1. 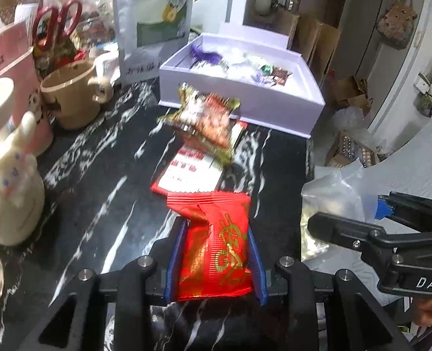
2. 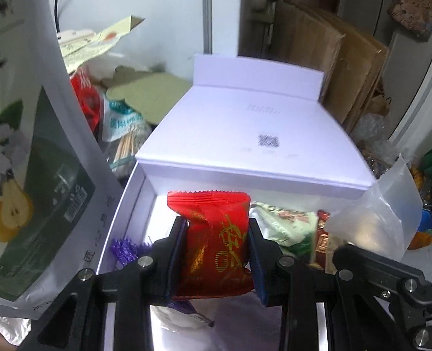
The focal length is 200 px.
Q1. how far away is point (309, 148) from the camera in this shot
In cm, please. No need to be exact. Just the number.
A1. 18

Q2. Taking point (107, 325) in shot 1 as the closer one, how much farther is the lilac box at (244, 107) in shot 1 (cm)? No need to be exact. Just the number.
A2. 15

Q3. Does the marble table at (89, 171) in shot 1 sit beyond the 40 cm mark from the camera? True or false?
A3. False

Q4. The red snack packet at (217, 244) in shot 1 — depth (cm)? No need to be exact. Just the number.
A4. 9

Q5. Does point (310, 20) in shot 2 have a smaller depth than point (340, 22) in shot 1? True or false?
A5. True

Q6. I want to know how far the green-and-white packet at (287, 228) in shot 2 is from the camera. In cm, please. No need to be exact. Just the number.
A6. 16

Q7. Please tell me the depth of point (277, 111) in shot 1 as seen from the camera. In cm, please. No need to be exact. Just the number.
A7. 24

